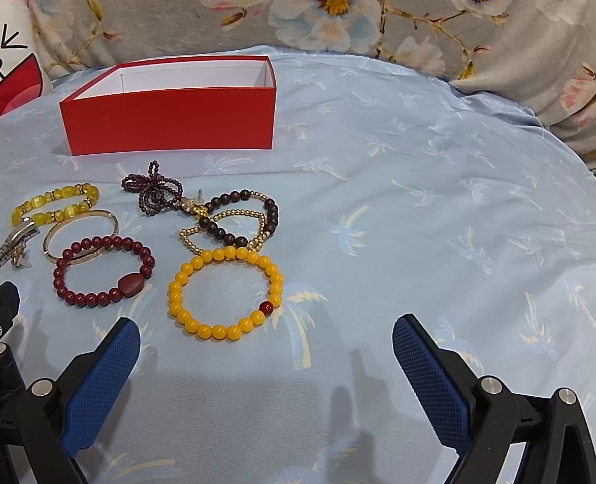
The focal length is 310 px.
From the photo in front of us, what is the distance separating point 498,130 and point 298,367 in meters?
0.60

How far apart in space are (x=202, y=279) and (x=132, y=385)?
0.249 feet

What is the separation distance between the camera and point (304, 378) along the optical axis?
14.2 centimetres

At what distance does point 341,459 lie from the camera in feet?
0.37

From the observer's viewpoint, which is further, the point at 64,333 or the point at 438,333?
the point at 438,333

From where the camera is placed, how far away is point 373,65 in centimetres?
57.8

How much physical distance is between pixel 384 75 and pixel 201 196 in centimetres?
47.9

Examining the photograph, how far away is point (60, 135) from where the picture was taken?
31.4 centimetres

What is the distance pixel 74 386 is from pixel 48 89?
722 mm

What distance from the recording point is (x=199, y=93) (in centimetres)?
25.8

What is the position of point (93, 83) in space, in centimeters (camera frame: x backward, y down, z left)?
(-30.0, -20.3, 25.5)

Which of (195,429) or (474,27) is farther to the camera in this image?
(474,27)

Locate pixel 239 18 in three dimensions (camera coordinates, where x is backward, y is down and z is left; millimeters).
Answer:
(-494, -438, 104)

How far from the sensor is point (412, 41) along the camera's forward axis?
54.0 cm

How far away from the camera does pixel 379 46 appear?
560 mm

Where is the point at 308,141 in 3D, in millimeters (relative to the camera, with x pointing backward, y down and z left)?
(-335, -111, -13)

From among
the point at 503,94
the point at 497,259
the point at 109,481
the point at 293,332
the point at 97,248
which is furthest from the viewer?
the point at 503,94

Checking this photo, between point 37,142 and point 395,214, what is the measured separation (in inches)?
17.40

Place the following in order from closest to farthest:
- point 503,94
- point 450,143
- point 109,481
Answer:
point 109,481, point 450,143, point 503,94

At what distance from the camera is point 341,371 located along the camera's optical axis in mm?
147

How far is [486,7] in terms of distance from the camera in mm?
437

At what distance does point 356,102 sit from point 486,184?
0.774 feet

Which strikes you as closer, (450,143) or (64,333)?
(64,333)
